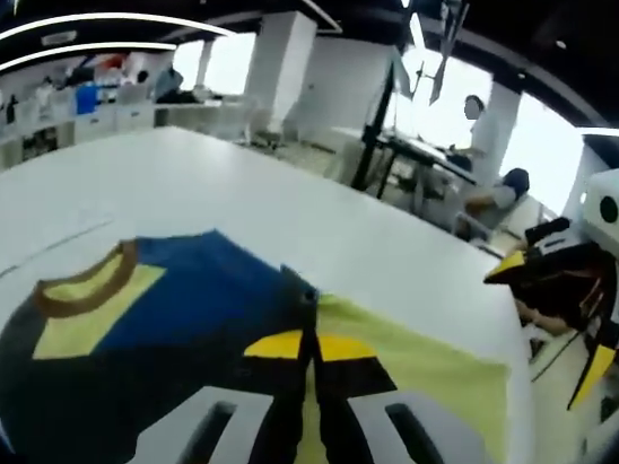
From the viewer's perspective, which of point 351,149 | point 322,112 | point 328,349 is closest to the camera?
point 328,349

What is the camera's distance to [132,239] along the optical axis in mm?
213

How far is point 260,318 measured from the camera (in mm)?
184

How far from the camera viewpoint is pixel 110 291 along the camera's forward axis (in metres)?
0.152

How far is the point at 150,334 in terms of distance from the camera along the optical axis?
138 mm

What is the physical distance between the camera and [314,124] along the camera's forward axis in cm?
447.9

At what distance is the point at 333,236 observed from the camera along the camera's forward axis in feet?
1.098

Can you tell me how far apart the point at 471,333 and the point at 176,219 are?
0.391 m

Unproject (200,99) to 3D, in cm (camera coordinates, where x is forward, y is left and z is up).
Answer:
(215.2, 119.2, 145.0)

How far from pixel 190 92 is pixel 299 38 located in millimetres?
2594

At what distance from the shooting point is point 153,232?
244 mm

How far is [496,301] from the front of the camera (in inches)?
10.94

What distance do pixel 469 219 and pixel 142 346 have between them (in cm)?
154.0

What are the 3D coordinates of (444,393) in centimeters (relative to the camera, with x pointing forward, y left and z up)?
(14.7, -11.6, -13.8)

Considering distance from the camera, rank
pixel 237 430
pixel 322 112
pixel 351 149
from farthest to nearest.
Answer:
1. pixel 322 112
2. pixel 351 149
3. pixel 237 430

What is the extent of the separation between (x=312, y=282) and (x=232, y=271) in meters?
0.081

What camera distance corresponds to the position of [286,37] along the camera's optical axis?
314.0 cm

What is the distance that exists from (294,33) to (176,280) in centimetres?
457.8

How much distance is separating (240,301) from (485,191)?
1.557 meters

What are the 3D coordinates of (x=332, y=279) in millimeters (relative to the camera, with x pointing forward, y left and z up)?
(255, -25, -51)

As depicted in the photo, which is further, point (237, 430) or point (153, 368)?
point (153, 368)

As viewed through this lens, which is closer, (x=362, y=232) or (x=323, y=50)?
(x=362, y=232)
